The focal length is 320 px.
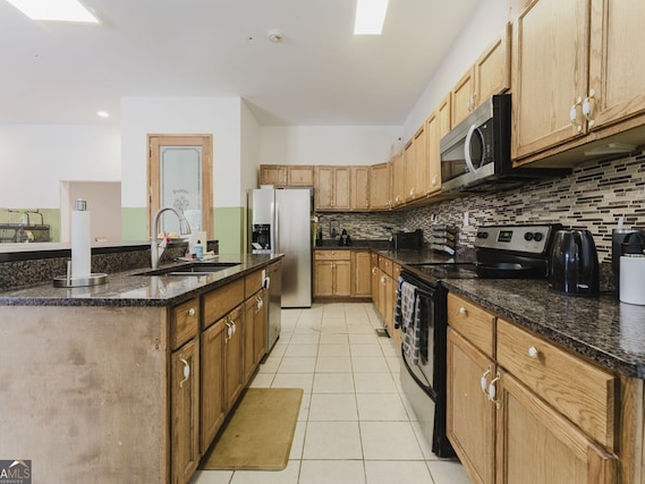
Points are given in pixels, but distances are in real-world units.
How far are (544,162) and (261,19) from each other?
2.47 m

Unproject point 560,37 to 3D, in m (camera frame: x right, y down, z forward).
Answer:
(0.91, -0.78, 1.24)

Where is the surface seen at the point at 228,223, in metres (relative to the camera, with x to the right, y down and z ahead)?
(-1.26, -0.24, 4.32)

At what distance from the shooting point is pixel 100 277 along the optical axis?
1430 mm

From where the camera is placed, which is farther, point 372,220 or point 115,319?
point 372,220

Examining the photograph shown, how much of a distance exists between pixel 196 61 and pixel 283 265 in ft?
8.76

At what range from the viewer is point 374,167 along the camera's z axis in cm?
508

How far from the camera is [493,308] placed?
1.08 m

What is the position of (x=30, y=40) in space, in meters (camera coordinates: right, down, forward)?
(-2.71, -1.87, 2.99)

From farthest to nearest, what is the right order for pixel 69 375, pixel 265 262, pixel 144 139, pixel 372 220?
pixel 372 220
pixel 144 139
pixel 265 262
pixel 69 375

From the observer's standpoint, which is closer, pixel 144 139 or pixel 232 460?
pixel 232 460

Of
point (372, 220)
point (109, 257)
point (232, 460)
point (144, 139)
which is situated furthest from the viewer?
point (372, 220)

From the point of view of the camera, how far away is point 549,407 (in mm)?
830

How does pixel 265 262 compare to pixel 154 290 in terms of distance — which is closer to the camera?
pixel 154 290

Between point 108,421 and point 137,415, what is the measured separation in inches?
4.2

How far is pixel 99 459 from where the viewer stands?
1.13 metres

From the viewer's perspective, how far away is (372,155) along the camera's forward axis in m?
5.27

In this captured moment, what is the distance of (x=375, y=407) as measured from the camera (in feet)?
6.69

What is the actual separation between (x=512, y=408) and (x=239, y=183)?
392cm

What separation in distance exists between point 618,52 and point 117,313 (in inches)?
72.3

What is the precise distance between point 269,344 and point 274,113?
11.3ft

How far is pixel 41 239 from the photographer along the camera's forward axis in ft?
17.5

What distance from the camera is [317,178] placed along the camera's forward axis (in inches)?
203
